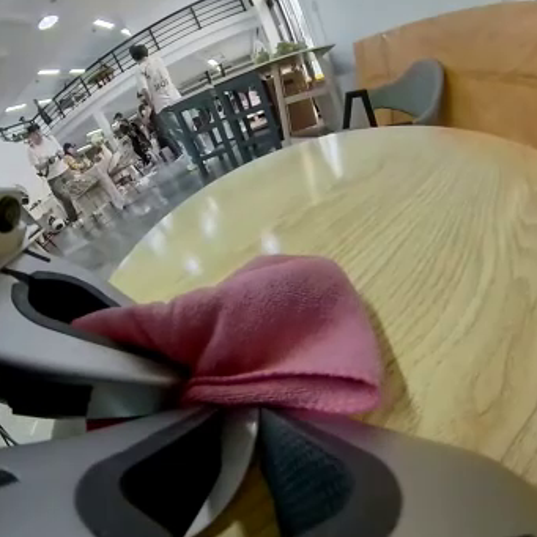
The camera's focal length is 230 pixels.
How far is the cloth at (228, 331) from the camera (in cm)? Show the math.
Actual size ≈ 6.1 cm
Opposite edges: (223, 403), (232, 276)
Size in the image = sqrt((232 - 223)^2 + (403 - 276)^2) = 127 px
Distance from the camera = focal length * actual size / size in the image = 230 * 6.1 / 127 = 11.0 cm
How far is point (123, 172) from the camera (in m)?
3.00
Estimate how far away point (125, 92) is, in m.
3.77
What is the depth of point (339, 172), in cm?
25.1
